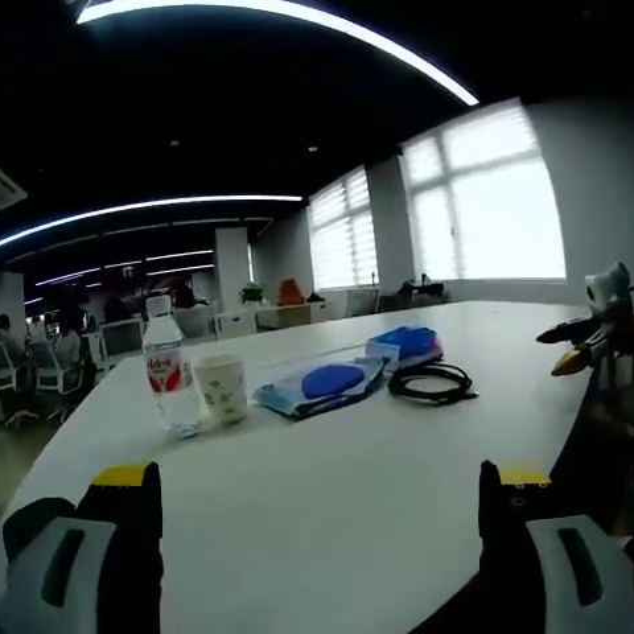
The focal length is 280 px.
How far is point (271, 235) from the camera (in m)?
6.00
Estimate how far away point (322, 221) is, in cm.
476.9
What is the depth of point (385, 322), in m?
1.18
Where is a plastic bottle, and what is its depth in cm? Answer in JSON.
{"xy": [168, 370], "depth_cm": 28.8}
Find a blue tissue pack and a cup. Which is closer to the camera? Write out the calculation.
Blue tissue pack: pixel (300, 395), depth ≈ 40.1 cm
Cup: pixel (218, 373), depth ≈ 33.3 cm
Compare the depths: 33.3 < 40.1
Closer to the camera: cup
